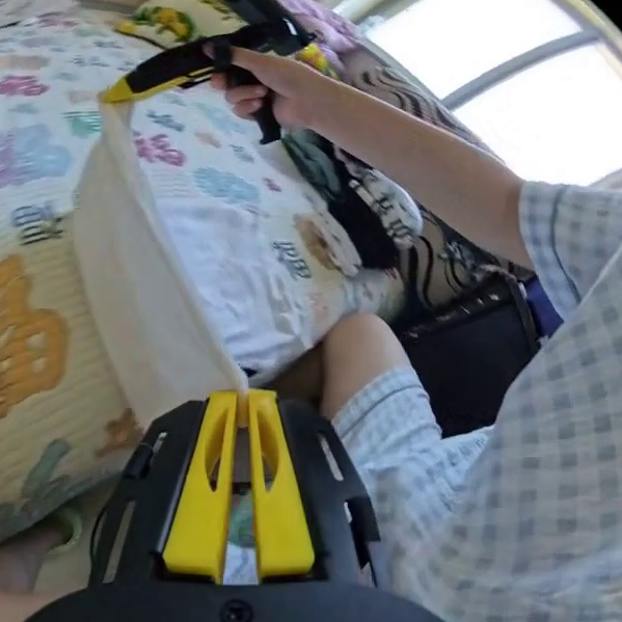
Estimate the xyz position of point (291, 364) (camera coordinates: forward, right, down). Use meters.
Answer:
(0.625, -0.041, 0.115)

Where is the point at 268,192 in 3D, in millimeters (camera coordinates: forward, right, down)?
(756, -99, -317)

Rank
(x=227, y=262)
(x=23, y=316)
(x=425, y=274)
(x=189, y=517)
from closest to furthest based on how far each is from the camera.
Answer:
(x=189, y=517), (x=23, y=316), (x=227, y=262), (x=425, y=274)

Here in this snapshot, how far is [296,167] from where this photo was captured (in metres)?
1.032

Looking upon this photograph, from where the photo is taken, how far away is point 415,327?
39.96 inches

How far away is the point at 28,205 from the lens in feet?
0.933

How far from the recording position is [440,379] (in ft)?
3.004

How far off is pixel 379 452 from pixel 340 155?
999 mm

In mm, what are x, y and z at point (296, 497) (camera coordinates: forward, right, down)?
(67, -2, 49)

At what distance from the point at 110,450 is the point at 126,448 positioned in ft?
0.068

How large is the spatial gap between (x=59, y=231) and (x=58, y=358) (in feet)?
0.642

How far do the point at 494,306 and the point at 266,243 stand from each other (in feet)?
2.306

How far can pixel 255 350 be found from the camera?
479mm

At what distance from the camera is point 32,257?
0.264 m

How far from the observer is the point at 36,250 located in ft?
0.890

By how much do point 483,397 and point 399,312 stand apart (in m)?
0.464

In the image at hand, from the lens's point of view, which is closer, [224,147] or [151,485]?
[151,485]

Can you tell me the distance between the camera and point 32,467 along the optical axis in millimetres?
175

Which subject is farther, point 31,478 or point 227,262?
point 227,262

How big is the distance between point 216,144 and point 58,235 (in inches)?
21.11

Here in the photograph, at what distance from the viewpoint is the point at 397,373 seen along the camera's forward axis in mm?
550

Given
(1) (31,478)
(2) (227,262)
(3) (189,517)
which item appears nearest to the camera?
(3) (189,517)

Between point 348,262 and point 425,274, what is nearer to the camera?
point 348,262
